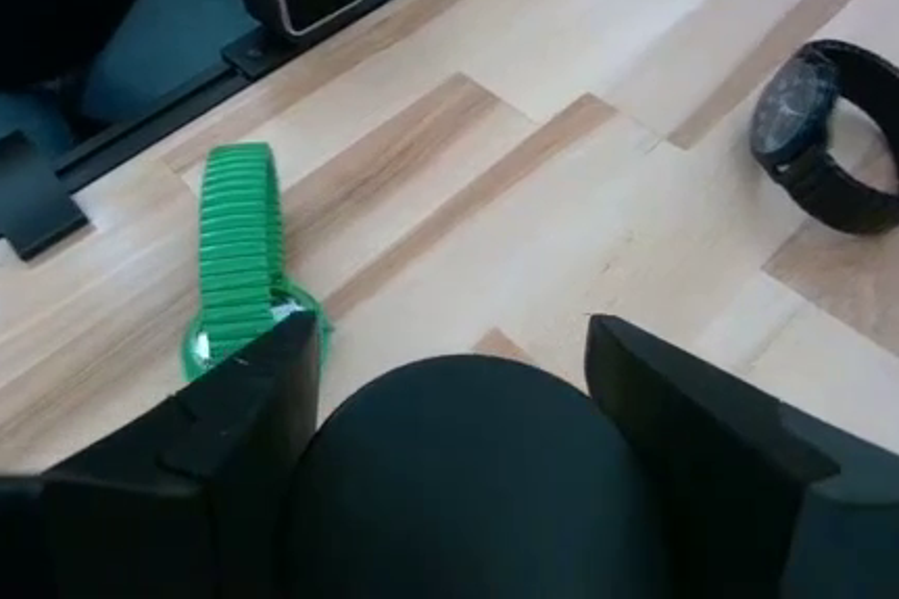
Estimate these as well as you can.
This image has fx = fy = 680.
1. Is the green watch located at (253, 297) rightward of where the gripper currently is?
nope
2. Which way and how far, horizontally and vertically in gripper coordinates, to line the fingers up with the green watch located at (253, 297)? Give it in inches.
Go 1.8 in to the left and 1.0 in down.
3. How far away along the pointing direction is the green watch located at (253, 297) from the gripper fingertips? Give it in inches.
It's 2.6 in.
